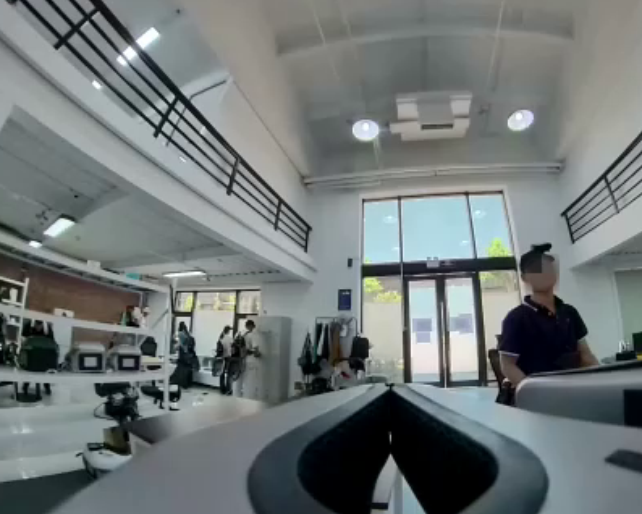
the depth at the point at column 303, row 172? Around 605.7 cm.
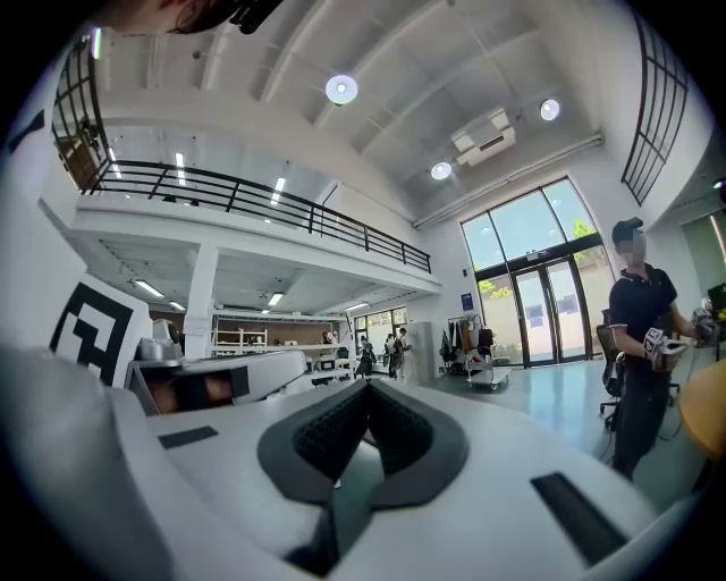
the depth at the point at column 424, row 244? Around 577.5 cm.
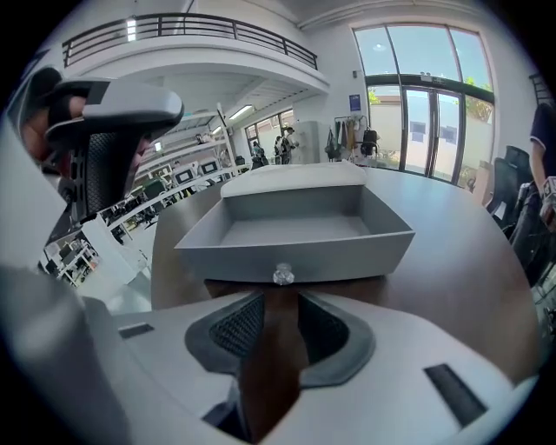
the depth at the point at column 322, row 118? Around 337.5 cm.
